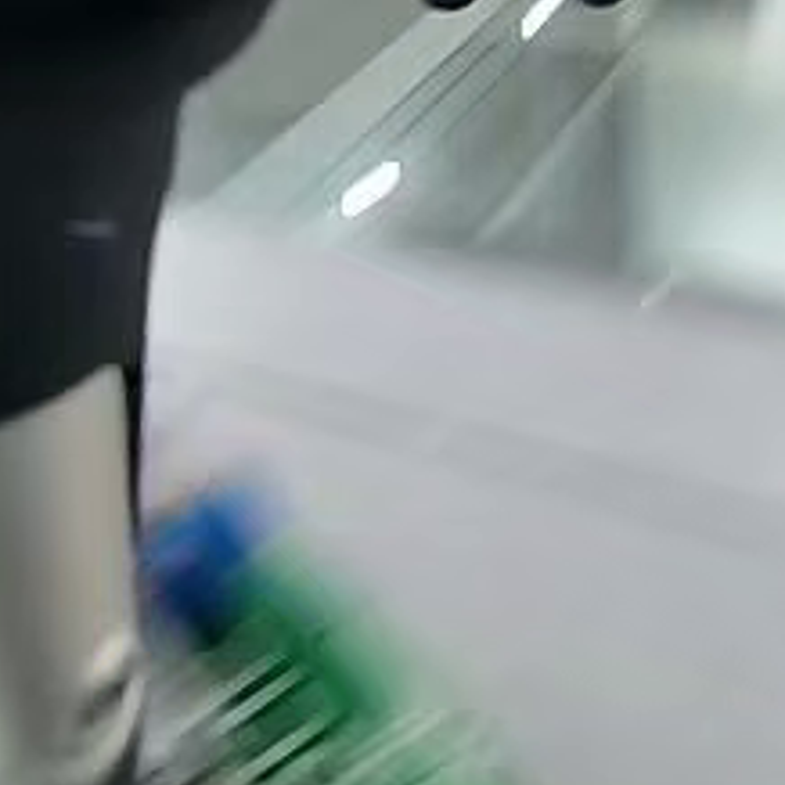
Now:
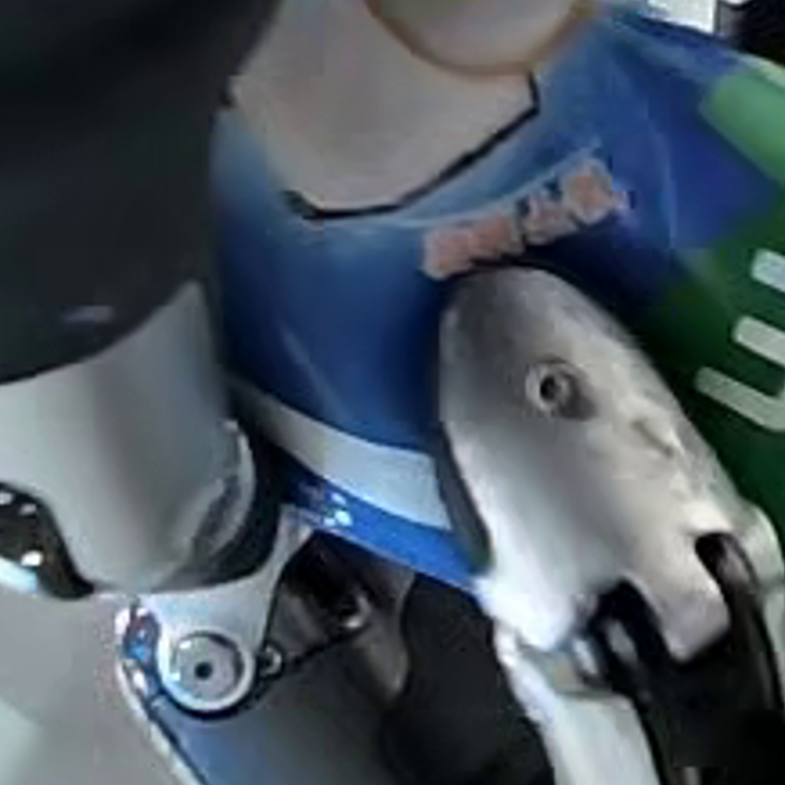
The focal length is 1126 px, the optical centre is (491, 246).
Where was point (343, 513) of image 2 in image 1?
moved
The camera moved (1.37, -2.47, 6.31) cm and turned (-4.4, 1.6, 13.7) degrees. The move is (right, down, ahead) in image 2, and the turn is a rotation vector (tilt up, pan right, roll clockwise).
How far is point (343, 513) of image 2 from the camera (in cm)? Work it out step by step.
Match in image 1: it moved, so can't triangulate
Depth by eye: about 11.1 cm
